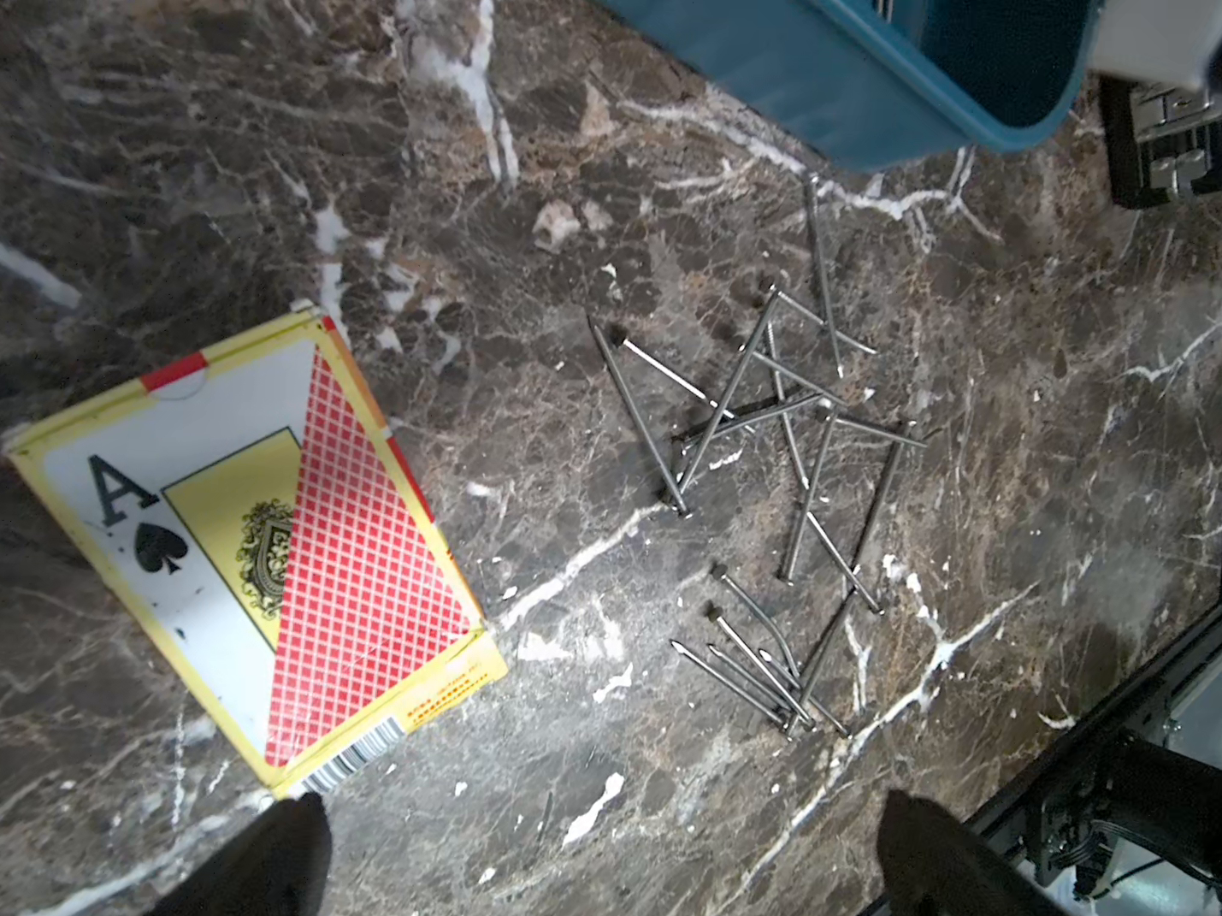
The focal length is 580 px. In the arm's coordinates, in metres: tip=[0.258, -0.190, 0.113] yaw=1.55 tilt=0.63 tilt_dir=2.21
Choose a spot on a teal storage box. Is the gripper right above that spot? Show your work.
Teal storage box: at (891, 79)
Spot straight below the gripper: (467, 662)
Offset right in the picture ≈ 0.118 m
Offset up in the picture ≈ 0.156 m
Picture right, in the arm's axes = (cos(yaw), sin(yaw)) = (cos(1.55), sin(1.55)) = (0.021, 1.000)
Picture up, in the arm's axes = (-sin(yaw), cos(yaw)) = (-1.000, 0.021)
Move = offset right × picture right + offset up × picture up = 0.118 × (0.021, 1.000) + 0.156 × (-1.000, 0.021) = (-0.154, 0.121) m
Target = tip + move = (0.258, -0.190) + (-0.154, 0.121) = (0.104, -0.069) m
Length of the move = √((-0.154)² + 0.121²) = 0.196 m
Lined up (within 0.02 m)? 0.196 ≥ 0.02, so no
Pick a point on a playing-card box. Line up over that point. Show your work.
Playing-card box: at (230, 489)
Spot straight below the gripper: (467, 662)
Offset right in the picture ≈ -0.053 m
Offset up in the picture ≈ 0.048 m
Picture right, in the arm's axes = (cos(yaw), sin(yaw)) = (cos(1.55), sin(1.55)) = (0.021, 1.000)
Picture up, in the arm's axes = (-sin(yaw), cos(yaw)) = (-1.000, 0.021)
Move = offset right × picture right + offset up × picture up = -0.053 × (0.021, 1.000) + 0.048 × (-1.000, 0.021) = (-0.049, -0.052) m
Target = tip + move = (0.258, -0.190) + (-0.049, -0.052) = (0.209, -0.242) m
Length of the move = √((-0.049)² + (-0.052)²) = 0.071 m
Lined up already (within 0.02 m)? 0.071 ≥ 0.02, so no
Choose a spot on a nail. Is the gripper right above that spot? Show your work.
Nail: at (600, 339)
Spot straight below the gripper: (467, 662)
Offset right in the picture ≈ 0.052 m
Offset up in the picture ≈ 0.090 m
Picture right, in the arm's axes = (cos(yaw), sin(yaw)) = (cos(1.55), sin(1.55)) = (0.021, 1.000)
Picture up, in the arm's axes = (-sin(yaw), cos(yaw)) = (-1.000, 0.021)
Move = offset right × picture right + offset up × picture up = 0.052 × (0.021, 1.000) + 0.090 × (-1.000, 0.021) = (-0.089, 0.054) m
Target = tip + move = (0.258, -0.190) + (-0.089, 0.054) = (0.169, -0.136) m
Length of the move = √((-0.089)² + 0.054²) = 0.104 m
Lined up (within 0.02 m)? 0.104 ≥ 0.02, so no
